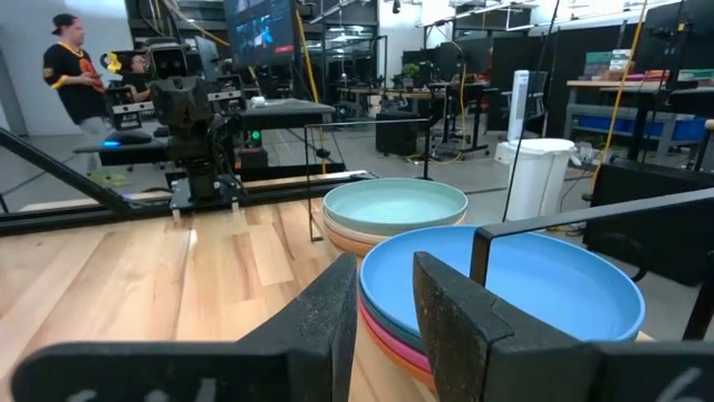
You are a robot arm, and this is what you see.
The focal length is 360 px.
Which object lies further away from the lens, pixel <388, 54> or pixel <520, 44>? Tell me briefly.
Pixel <388, 54> is the more distant one.
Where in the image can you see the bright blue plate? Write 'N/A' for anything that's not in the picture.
<503, 278>
